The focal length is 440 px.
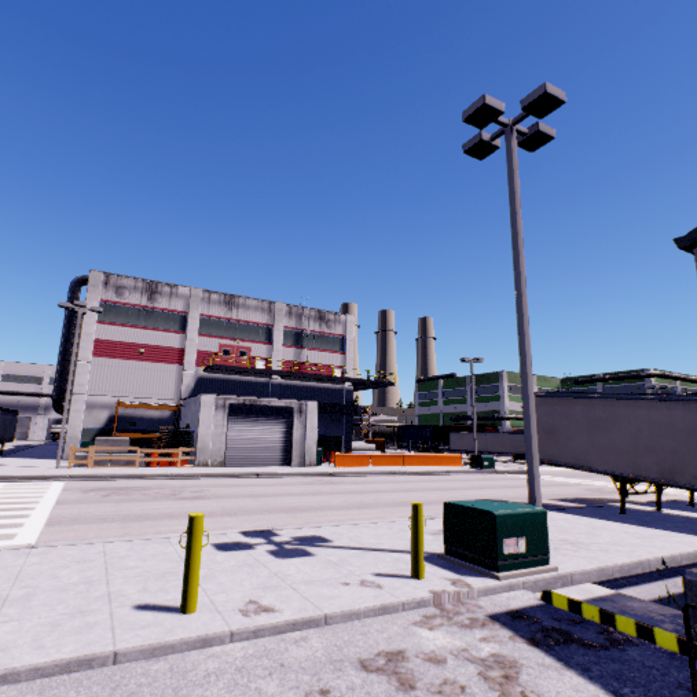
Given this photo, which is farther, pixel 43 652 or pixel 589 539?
pixel 589 539

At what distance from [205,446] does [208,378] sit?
1004cm

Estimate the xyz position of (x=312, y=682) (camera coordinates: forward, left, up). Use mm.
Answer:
(4420, 380, -3348)

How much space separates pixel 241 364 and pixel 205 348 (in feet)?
11.6

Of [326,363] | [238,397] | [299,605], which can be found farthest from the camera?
[326,363]

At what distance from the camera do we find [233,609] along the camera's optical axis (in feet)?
18.8

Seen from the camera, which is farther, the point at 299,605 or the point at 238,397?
the point at 238,397

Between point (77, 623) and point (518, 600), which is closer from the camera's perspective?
point (77, 623)

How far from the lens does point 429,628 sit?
5.85 metres

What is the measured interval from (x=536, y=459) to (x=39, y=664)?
8567mm

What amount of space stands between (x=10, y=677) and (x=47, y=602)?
1755mm

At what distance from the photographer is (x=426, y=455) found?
38576 millimetres

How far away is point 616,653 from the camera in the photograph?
546 cm

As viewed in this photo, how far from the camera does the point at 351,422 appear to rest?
146ft

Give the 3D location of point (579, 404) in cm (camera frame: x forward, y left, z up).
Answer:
(1701, -850, -212)

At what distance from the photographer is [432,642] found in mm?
5456

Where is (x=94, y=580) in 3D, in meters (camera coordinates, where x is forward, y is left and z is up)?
(6.54, 3.93, -3.57)

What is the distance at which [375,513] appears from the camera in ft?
50.0

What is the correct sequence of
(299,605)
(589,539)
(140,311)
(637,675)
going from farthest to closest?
1. (140,311)
2. (589,539)
3. (299,605)
4. (637,675)

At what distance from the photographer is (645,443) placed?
49.2 ft

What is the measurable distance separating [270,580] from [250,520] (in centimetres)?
657

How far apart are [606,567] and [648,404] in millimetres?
8199

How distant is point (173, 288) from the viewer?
3767 cm
